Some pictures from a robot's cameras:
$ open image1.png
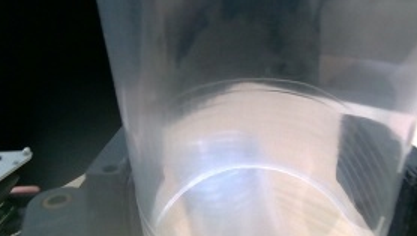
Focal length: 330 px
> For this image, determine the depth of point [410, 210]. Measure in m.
0.07m.
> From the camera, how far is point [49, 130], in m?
1.20m.
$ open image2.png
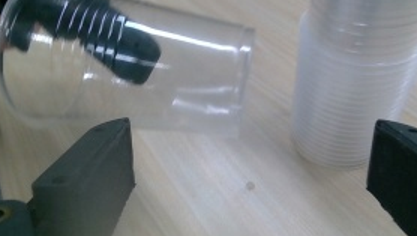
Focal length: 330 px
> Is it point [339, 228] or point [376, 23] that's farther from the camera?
Point [339, 228].
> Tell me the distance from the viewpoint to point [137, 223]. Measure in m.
0.22m.
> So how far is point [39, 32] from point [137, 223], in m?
0.14m.
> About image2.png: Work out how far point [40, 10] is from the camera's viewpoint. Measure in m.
0.13m.
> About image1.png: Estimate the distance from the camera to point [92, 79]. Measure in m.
1.29m.
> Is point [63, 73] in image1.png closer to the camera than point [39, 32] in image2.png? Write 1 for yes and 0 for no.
0
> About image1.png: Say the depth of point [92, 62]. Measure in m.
1.28m.
